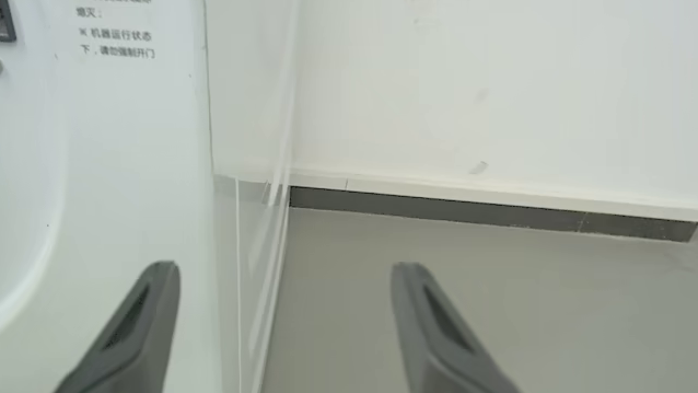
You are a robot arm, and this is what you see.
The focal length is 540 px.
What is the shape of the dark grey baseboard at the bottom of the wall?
A long, narrow strip

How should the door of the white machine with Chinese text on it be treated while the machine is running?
Do not force it open while the machine is running.

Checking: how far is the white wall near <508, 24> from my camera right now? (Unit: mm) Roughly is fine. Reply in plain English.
The white wall near <508, 24> sits about 790mm away.

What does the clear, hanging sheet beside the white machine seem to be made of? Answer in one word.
Plastic

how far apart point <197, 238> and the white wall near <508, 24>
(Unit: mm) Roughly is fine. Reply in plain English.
About 656mm.

